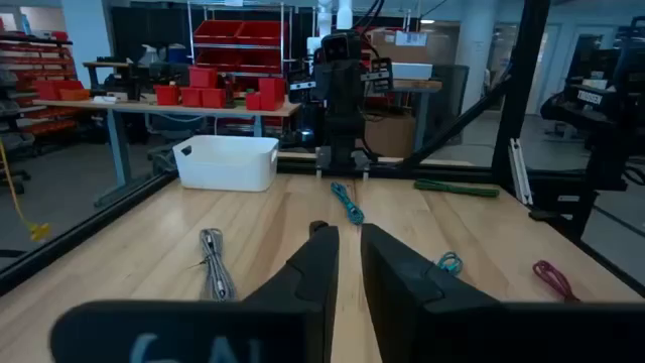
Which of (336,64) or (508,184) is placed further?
(508,184)

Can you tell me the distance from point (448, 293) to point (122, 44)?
17.347 ft

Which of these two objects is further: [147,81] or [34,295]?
[147,81]

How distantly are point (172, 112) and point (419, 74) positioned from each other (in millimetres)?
1612

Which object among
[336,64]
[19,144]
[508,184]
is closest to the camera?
[336,64]

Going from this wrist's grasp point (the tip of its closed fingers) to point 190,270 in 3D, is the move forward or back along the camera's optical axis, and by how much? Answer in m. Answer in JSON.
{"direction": "forward", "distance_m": 0.290}

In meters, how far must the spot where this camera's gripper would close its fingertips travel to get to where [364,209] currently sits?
0.486

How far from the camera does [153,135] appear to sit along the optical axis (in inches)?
156.91

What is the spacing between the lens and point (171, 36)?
4077 mm

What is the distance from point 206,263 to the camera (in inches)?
16.24

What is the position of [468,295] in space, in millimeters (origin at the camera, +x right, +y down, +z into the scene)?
(27, 21, 62)

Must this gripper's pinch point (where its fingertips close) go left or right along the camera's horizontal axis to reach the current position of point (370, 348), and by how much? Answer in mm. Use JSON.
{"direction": "right", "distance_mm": 32}

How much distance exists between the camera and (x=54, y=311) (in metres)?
0.328

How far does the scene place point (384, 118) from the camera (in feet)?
7.546

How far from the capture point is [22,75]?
342.9 centimetres

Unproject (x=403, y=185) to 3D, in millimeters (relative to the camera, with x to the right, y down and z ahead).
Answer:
(171, 0, 713)

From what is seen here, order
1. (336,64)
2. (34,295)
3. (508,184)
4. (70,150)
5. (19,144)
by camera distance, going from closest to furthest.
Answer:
(34,295) < (336,64) < (508,184) < (19,144) < (70,150)

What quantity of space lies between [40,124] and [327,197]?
4.392 m

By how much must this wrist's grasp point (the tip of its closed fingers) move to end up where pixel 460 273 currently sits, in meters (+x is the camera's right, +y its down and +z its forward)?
(0.161, 0.094, 0.303)

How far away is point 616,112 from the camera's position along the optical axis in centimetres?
71.6

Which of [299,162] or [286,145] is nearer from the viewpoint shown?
[299,162]

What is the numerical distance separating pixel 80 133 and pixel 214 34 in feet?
6.929

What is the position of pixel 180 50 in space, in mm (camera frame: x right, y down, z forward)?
(-1649, -1531, 3710)

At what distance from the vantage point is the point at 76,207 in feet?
7.884

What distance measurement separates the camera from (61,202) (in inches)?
97.81

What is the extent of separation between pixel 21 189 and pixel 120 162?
2.740ft

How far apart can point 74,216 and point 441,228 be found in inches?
102.98
